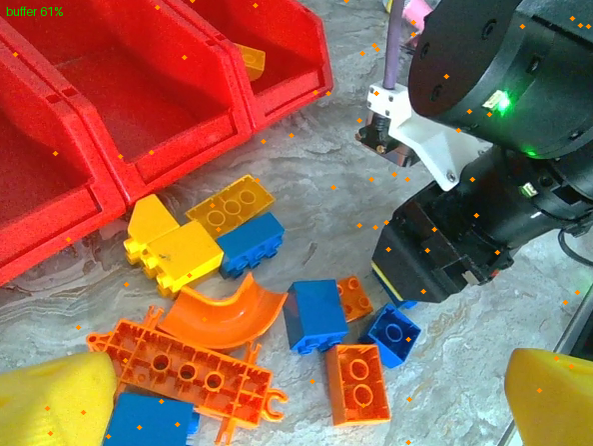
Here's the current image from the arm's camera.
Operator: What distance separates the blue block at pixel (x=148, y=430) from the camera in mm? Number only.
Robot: 195
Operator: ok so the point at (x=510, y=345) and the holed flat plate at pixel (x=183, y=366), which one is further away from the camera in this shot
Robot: point at (x=510, y=345)
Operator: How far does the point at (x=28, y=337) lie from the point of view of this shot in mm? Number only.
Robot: 229
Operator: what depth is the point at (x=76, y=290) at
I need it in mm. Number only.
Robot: 251
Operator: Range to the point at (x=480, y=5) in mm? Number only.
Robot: 135
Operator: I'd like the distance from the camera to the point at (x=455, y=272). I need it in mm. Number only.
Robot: 239
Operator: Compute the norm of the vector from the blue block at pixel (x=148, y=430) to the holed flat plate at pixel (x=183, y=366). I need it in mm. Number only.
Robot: 37
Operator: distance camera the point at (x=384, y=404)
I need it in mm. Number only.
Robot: 246
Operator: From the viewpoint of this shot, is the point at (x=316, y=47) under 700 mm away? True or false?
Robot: true
